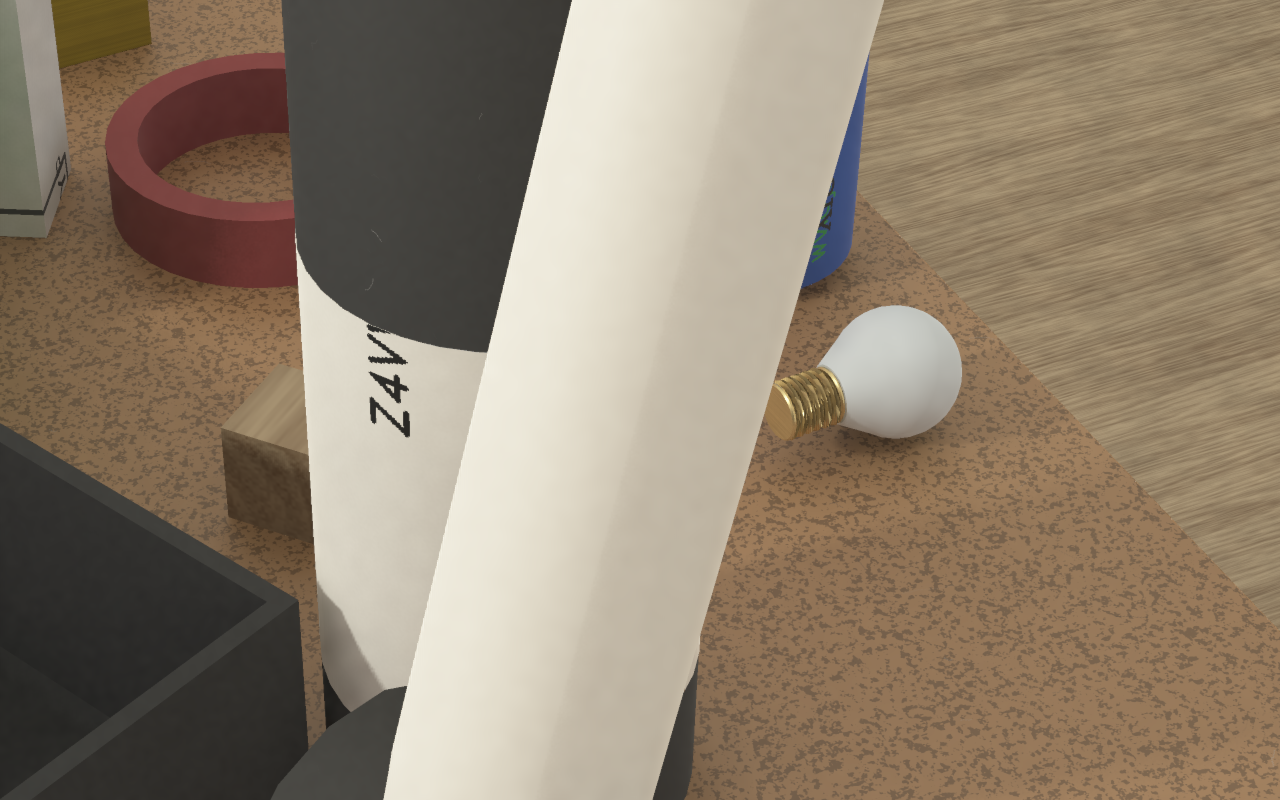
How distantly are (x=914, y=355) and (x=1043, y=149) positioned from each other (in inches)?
61.11

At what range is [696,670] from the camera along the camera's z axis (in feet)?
2.056

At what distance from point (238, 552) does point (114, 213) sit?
159 millimetres

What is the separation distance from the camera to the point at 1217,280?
2106mm

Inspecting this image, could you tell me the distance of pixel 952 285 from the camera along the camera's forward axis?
2.091m

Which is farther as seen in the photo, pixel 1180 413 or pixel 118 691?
pixel 1180 413

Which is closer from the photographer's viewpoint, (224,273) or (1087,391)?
(224,273)

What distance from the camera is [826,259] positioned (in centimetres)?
80.0

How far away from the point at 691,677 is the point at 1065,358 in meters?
1.438

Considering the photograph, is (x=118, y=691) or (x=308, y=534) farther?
(x=308, y=534)

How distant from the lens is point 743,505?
0.730m

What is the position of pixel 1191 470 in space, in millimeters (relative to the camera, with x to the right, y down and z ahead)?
(392, 50, 1921)

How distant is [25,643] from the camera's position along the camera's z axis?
2.182 ft

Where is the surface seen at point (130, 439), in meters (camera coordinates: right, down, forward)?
(-0.140, 0.011, 0.745)

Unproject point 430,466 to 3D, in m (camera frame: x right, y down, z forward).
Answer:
(-0.042, 0.013, 0.544)

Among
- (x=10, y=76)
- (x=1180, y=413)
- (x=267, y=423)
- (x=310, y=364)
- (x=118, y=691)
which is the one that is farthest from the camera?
(x=1180, y=413)

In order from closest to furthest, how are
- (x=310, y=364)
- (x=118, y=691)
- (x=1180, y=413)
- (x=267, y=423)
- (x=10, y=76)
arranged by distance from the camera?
(x=310, y=364) → (x=118, y=691) → (x=267, y=423) → (x=10, y=76) → (x=1180, y=413)

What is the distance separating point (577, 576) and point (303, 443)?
0.286 metres

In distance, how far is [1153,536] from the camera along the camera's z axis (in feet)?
2.377

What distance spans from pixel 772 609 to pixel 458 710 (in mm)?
267

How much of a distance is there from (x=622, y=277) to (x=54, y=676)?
0.310 metres

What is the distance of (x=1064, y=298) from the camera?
2081 millimetres

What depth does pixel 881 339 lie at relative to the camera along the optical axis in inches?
28.85
